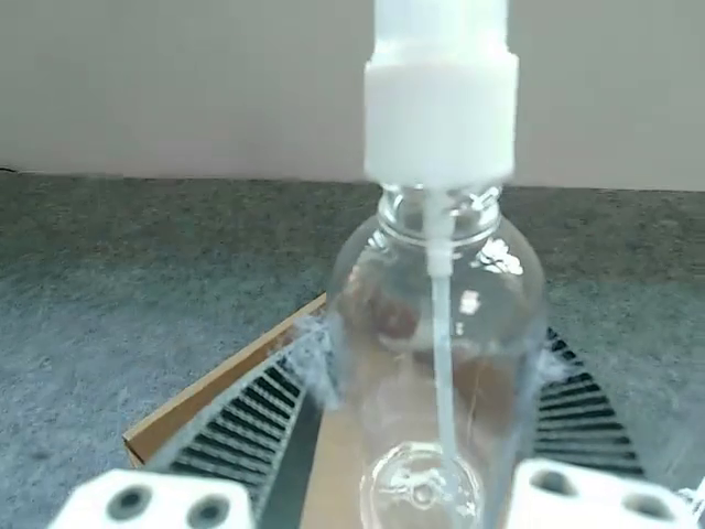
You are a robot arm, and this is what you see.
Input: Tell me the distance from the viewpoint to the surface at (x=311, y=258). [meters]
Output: around 0.361 m
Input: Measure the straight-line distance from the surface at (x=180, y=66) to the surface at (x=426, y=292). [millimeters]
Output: around 355 mm
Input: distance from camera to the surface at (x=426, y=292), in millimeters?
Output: around 97 mm
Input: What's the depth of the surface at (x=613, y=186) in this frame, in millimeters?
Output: around 392 mm
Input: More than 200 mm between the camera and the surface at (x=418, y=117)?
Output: no
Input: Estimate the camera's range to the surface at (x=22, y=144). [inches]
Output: around 18.1 in
